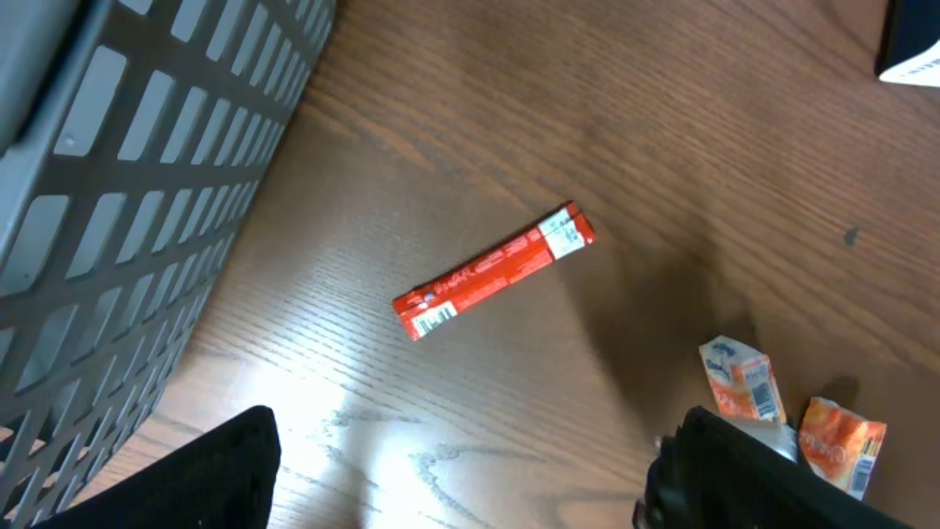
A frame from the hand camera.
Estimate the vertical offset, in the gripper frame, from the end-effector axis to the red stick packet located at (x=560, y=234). down by 0.065 meters
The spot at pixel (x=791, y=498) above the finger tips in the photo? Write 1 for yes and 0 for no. 0
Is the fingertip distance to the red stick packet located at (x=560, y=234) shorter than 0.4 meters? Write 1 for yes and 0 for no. 1
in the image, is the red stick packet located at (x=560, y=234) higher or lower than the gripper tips higher
